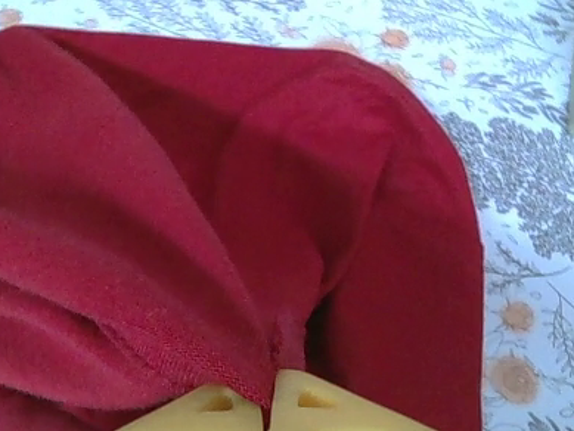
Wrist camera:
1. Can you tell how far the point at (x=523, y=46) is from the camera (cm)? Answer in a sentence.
From the viewpoint of this photo, the point at (x=523, y=46) is 46.0cm away.
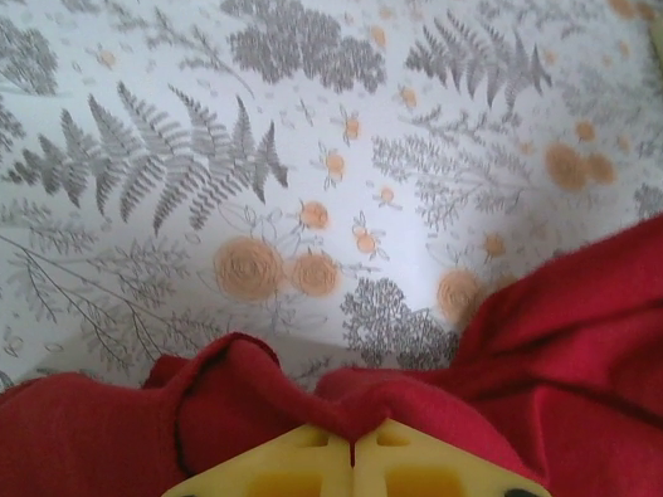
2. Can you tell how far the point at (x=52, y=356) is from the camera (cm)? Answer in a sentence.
From the viewpoint of this photo, the point at (x=52, y=356) is 24.2cm away.
